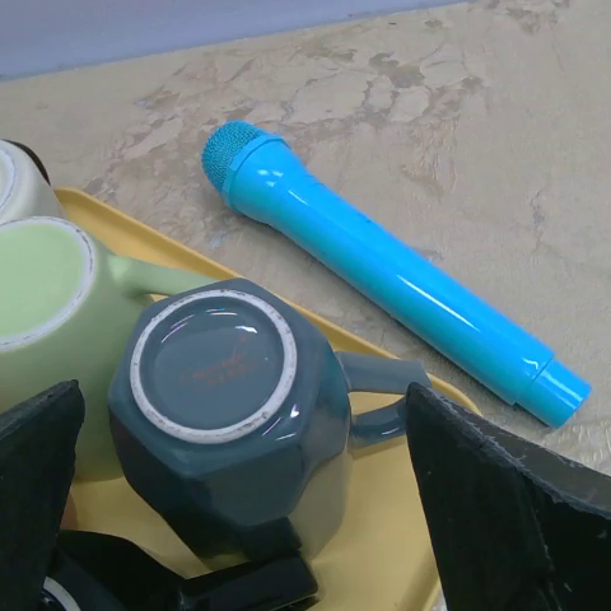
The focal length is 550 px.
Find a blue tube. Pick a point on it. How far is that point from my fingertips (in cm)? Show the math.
Where the fingertips would meet: at (242, 400), depth ~ 14.8 cm
Blue tube: at (273, 191), depth ~ 29.2 cm
Forward = object depth - fingertip depth = 29.2 - 14.8 = 14.4 cm
Right of the fingertips ~ 0.8 cm
Down from the fingertips ~ -8.7 cm
Distance = sqrt(forward**2 + right**2 + down**2) = sqrt(14.4**2 + 0.8**2 + (-8.7)**2) = 16.8 cm
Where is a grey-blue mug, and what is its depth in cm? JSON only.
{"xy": [234, 427], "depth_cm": 13.6}
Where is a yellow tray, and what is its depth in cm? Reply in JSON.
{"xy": [373, 567], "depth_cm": 22.0}
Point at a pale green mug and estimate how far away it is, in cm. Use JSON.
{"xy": [40, 298], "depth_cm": 17.9}
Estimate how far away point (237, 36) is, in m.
0.45
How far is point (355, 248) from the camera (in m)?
0.27
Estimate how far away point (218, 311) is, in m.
0.16
